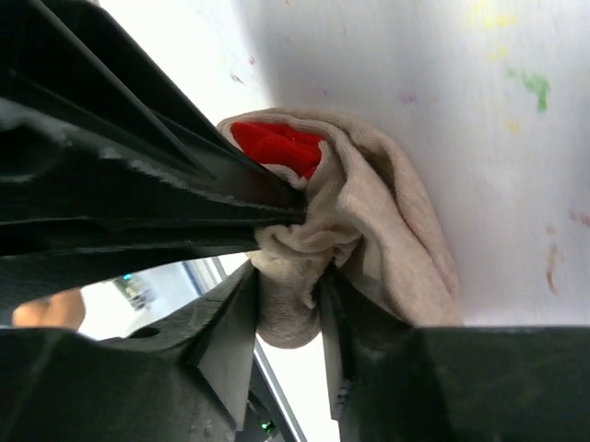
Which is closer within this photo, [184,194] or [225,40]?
[184,194]

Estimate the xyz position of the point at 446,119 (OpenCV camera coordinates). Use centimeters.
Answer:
(3.6, -2.5, 8.9)

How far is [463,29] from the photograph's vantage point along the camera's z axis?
7.6 cm

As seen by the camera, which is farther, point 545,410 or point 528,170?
point 528,170

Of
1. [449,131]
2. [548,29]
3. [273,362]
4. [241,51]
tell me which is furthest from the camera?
[273,362]

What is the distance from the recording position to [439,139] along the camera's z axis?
0.093 m

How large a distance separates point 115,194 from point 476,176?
0.266ft

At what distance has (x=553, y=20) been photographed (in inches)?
2.56

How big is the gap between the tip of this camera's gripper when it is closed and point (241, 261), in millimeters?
101

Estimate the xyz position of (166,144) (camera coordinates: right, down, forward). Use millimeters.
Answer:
(-31, -17, 82)

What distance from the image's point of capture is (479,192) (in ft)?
0.301

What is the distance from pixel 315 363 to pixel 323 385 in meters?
0.023

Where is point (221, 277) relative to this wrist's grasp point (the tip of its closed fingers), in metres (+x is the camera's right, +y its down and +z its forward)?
(-0.059, 0.028, 0.139)

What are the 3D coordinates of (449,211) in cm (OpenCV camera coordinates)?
(4.1, -0.2, 10.1)

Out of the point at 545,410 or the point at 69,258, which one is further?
the point at 69,258

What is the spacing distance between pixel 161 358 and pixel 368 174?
6.8cm

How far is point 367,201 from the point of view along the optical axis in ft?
0.308

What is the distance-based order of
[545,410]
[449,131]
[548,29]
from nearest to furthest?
[545,410] < [548,29] < [449,131]

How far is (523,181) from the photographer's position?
8.3 cm

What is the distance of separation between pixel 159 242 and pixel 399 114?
69 mm

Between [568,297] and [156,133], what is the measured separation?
0.106m

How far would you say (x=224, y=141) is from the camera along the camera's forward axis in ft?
0.343

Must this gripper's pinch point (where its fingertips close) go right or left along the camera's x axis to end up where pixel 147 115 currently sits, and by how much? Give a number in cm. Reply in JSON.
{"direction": "left", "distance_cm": 2.9}

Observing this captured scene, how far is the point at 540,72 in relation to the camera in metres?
0.070

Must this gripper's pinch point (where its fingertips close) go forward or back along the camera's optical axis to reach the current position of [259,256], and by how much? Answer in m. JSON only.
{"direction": "back", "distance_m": 0.032}

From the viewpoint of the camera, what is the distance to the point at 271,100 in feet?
0.443

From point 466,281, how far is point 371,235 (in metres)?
0.039
